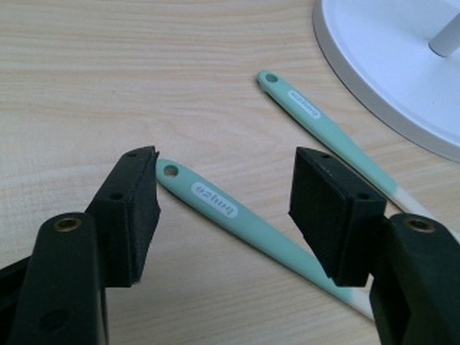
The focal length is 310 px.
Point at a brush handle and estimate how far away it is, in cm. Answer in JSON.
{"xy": [214, 204], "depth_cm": 14.5}
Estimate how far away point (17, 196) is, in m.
0.133
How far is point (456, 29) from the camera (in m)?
0.232
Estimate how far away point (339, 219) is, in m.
0.081
